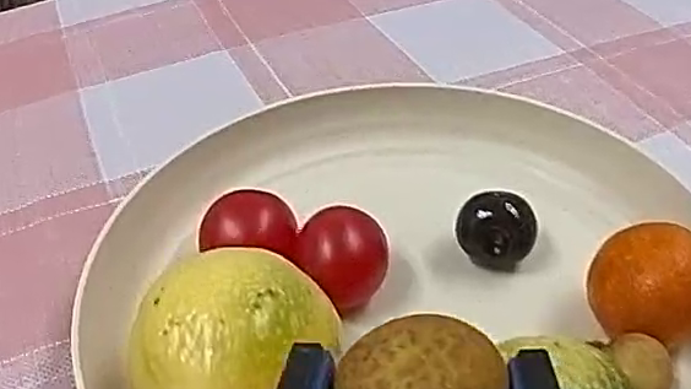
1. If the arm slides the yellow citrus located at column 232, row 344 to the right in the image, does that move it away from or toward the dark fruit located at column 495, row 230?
toward
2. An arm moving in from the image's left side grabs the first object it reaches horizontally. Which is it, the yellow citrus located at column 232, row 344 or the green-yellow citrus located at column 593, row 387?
the yellow citrus
